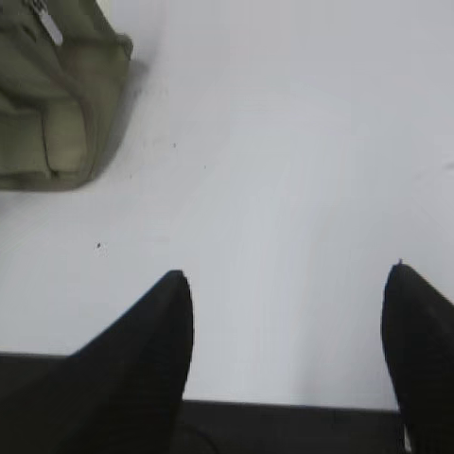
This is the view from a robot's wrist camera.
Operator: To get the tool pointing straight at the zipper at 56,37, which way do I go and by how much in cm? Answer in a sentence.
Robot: Slide 14.5 cm left and 5.0 cm up.
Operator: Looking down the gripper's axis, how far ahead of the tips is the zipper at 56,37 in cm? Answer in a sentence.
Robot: It's 22.5 cm.
